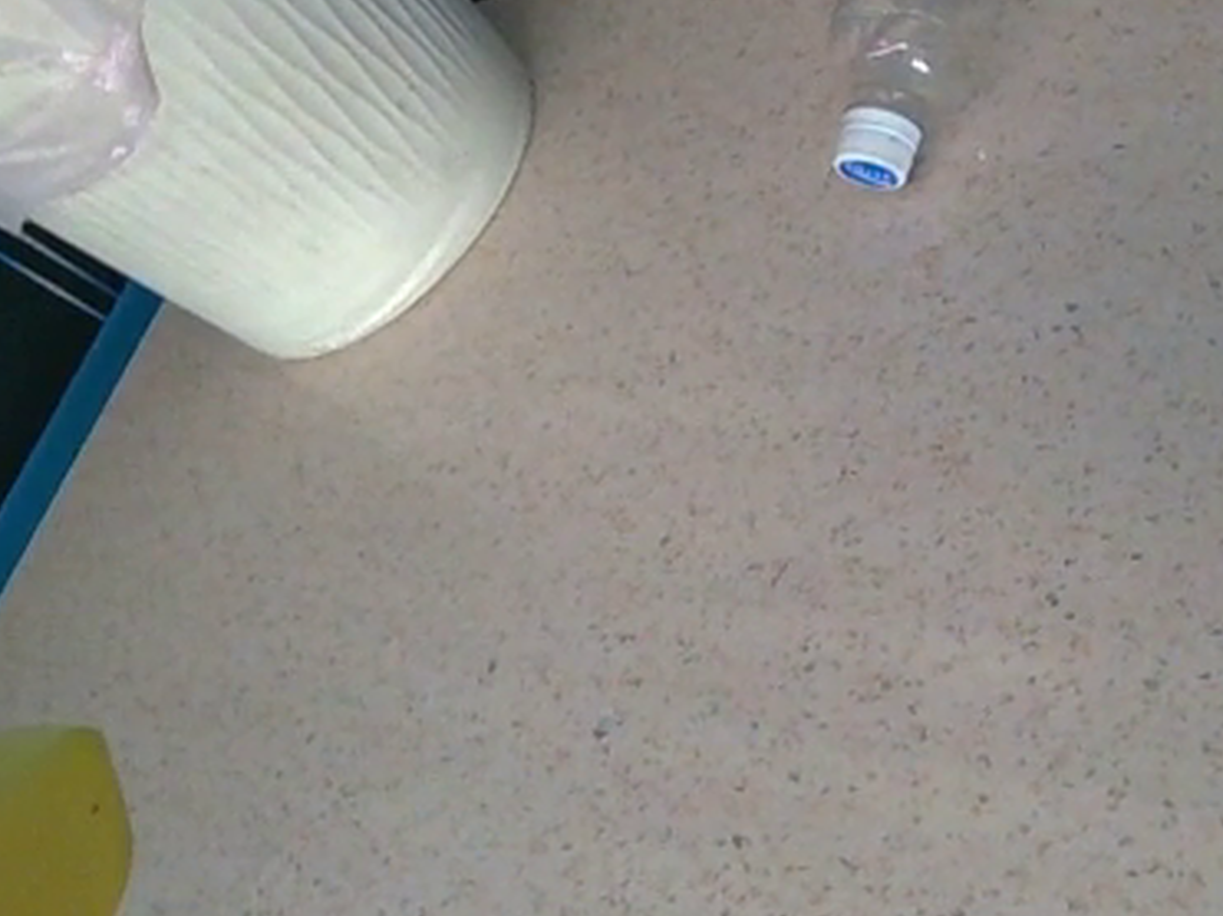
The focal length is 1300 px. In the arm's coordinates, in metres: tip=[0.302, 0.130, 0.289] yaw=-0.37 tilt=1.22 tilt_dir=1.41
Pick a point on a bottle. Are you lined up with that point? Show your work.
Bottle: at (911, 1)
Going straight down, the gripper lands: below the image
Gap right in the image ≈ -0.050 m
Gap up in the image ≈ 0.381 m
Image right, in the arm's axes = (cos(yaw), sin(yaw)) = (cos(-0.37), sin(-0.37)) = (0.932, -0.362)
Image up, in the arm's axes = (-sin(yaw), cos(yaw)) = (0.362, 0.932)
Move = gap right × image right + gap up × image up = -0.050 × (0.932, -0.362) + 0.381 × (0.362, 0.932) = (0.091, 0.373) m
Target = tip + move = (0.302, 0.130) + (0.091, 0.373) = (0.393, 0.503) m
Length of the move = √(0.091² + 0.373²) = 0.384 m
Lined up (within 0.02 m)? 0.384 ≥ 0.02, so no
